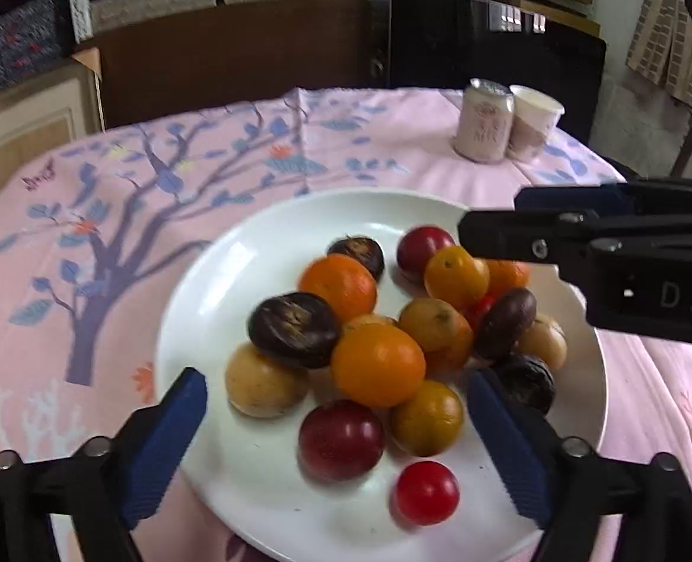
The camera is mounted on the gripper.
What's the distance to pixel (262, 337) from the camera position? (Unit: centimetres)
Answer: About 14.9 centimetres
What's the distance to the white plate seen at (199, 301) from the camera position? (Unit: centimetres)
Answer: About 20.0 centimetres
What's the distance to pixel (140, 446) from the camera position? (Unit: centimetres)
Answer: About 7.0 centimetres
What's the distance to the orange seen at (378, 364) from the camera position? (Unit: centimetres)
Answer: About 14.1 centimetres
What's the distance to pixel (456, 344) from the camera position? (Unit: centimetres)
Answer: About 17.5 centimetres
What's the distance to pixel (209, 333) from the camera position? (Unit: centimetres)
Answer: About 19.6 centimetres
